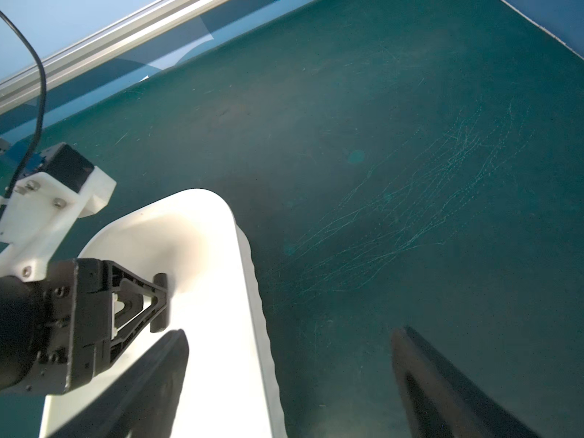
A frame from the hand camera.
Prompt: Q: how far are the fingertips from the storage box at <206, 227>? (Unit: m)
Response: 0.185

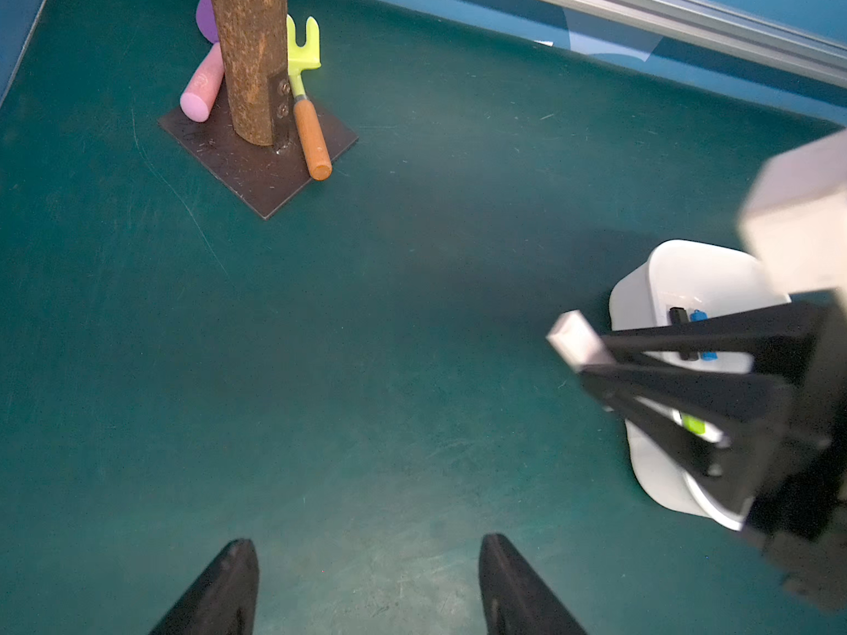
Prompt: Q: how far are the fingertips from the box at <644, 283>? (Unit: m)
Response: 0.367

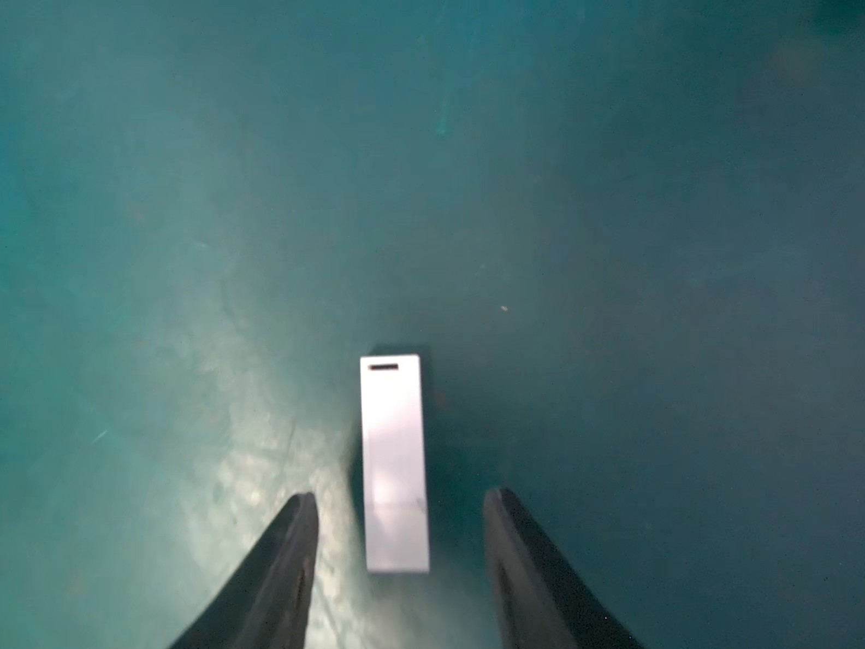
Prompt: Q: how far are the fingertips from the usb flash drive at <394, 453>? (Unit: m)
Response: 0.016

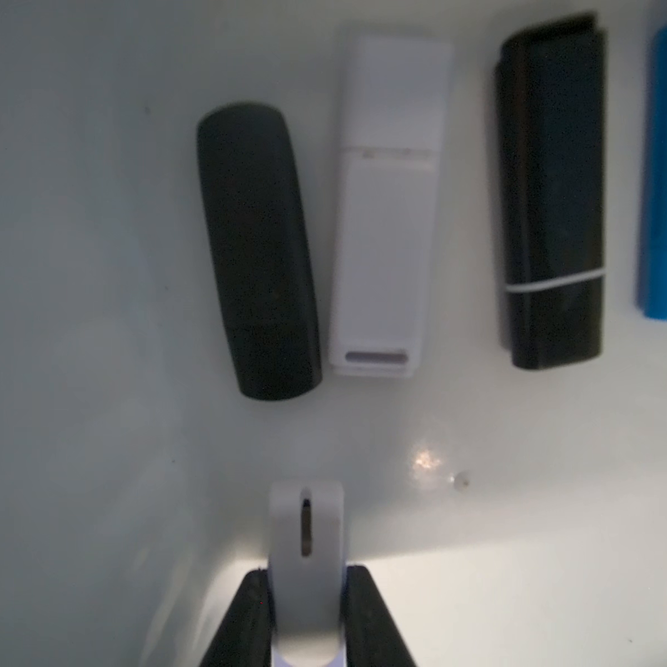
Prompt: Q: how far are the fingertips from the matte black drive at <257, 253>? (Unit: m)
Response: 0.072

